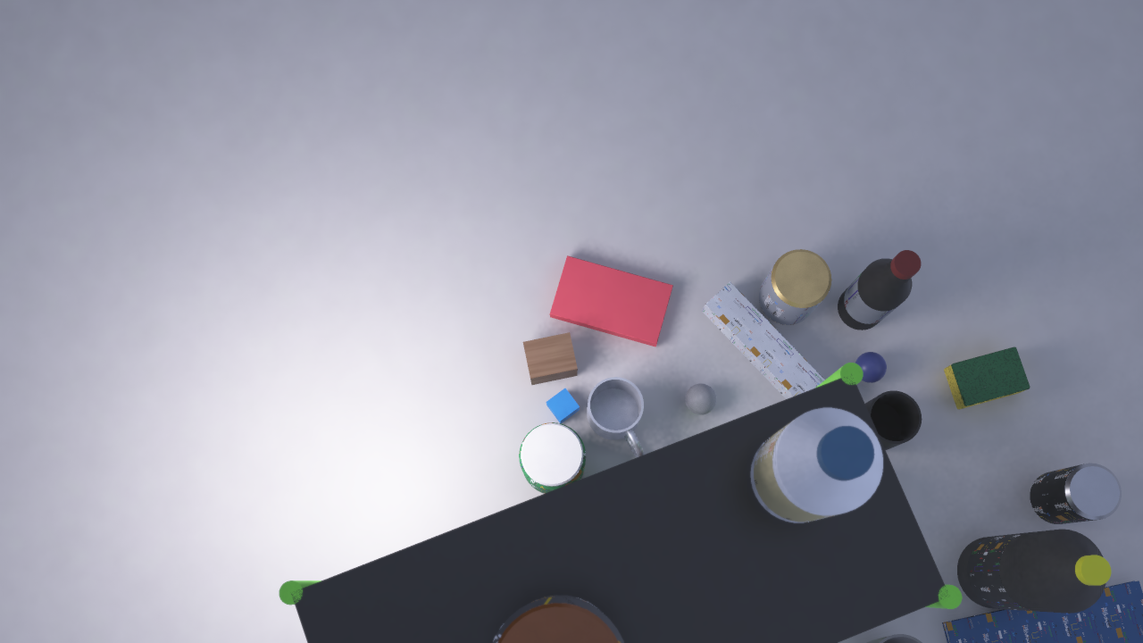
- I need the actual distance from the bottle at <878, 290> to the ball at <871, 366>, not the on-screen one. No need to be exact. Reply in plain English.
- My estimate is 14 cm.
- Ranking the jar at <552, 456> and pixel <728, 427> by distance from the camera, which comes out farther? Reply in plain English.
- That would be the jar at <552, 456>.
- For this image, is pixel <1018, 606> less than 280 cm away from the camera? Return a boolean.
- true
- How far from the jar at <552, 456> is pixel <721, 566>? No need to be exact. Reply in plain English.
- Somewhere around 63 cm.
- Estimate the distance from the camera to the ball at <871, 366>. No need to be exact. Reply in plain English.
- Maybe 155 cm.
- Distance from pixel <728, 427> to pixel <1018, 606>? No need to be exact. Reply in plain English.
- It comes to 71 cm.
